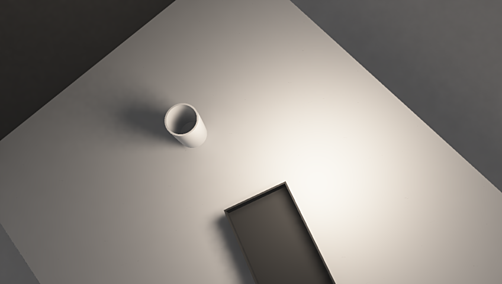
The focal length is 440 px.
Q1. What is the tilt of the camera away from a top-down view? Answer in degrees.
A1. approximately 17°

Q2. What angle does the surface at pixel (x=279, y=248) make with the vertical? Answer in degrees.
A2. approximately 90°

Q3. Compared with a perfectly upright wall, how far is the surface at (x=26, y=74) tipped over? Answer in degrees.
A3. approximately 0°

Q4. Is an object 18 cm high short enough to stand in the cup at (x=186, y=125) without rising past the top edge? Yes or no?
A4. no

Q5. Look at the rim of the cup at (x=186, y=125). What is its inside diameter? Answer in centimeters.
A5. approximately 8 cm

